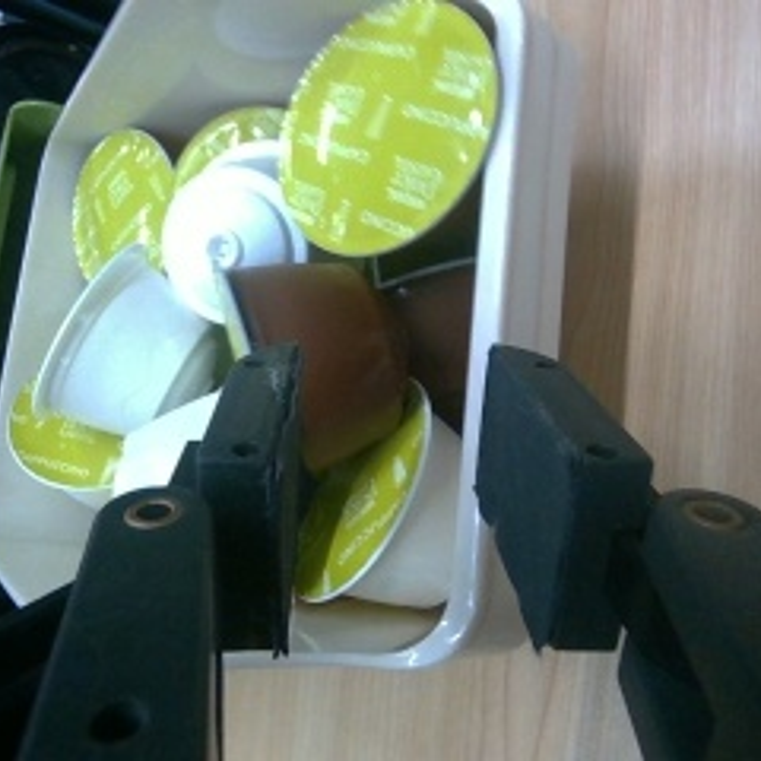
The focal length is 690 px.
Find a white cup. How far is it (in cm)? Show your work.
Location: (131, 356)
Endpoints: (56, 410), (183, 304)
Size in the image = sqrt((183 - 56)^2 + (410 - 304)^2) = 165 px
True size: about 4.0 cm
Distance = focal length * true size / size in the image = 690 * 4.0 / 165 = 16.7 cm
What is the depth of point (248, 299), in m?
0.128
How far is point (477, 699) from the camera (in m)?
0.183
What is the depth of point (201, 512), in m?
0.071
